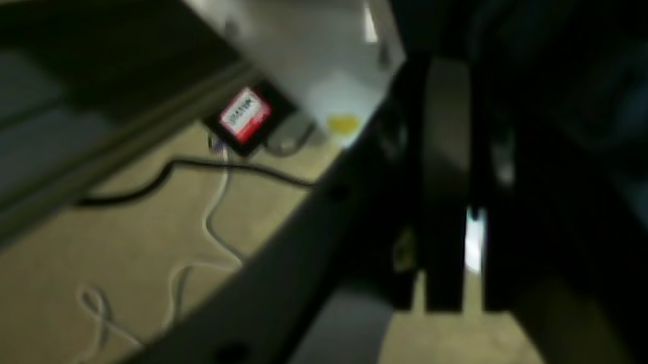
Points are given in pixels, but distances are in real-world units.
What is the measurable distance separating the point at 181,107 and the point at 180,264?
102.3 centimetres

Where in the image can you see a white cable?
[209,236]

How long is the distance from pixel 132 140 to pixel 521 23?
0.15 metres

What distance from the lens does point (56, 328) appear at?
1.39 meters

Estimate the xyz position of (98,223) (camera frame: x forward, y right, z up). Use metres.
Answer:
(1.235, -0.415, -0.077)

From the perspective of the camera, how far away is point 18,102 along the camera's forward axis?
0.21 meters

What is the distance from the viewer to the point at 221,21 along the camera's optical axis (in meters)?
0.16

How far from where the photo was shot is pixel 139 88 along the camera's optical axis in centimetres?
23.1

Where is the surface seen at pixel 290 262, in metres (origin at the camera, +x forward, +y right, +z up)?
(0.071, -0.003, -0.009)

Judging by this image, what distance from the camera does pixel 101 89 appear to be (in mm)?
221

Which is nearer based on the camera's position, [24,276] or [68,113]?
[68,113]

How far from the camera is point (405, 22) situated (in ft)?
0.50

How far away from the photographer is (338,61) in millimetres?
163

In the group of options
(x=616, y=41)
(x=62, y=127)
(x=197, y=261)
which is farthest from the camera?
(x=197, y=261)

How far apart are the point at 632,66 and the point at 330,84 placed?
0.271 feet

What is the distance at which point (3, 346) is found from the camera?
1.46 metres

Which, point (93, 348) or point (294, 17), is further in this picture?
point (93, 348)
